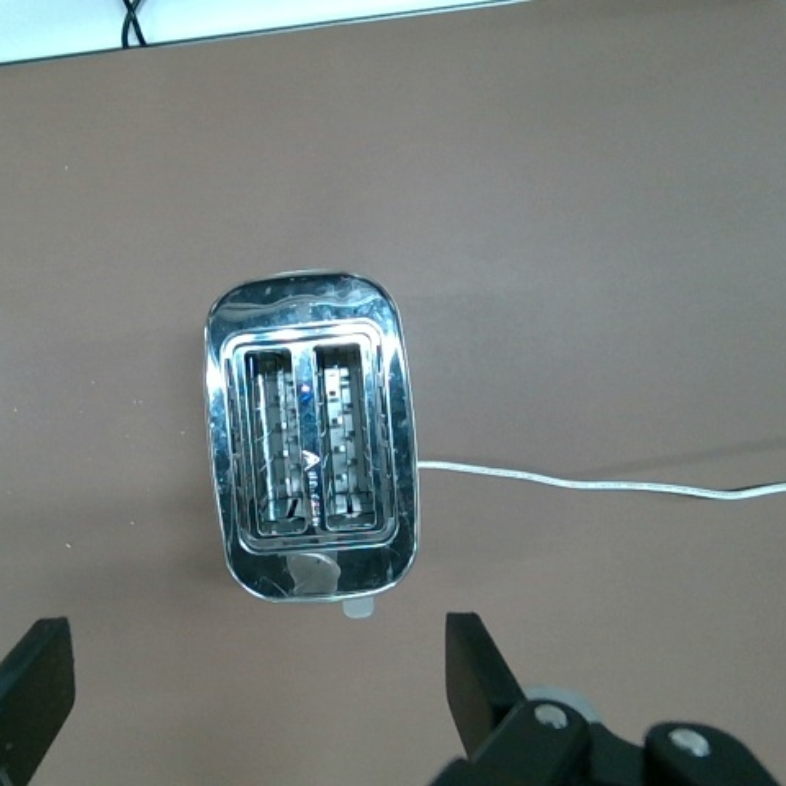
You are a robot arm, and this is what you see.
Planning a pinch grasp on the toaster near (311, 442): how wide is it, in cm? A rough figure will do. About 15 cm, judging by the image.
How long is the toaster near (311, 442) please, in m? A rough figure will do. Somewhere around 0.25 m.
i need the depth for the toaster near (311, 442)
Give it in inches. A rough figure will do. Maybe 19 in.
